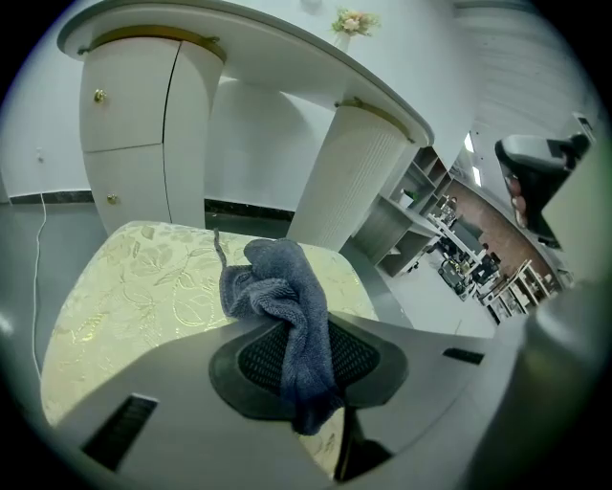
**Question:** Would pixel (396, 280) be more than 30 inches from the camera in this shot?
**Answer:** Yes

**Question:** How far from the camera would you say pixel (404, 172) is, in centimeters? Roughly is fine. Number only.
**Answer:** 89

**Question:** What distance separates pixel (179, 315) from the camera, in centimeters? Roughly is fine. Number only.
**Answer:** 8

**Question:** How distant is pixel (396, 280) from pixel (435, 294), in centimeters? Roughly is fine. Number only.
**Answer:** 98

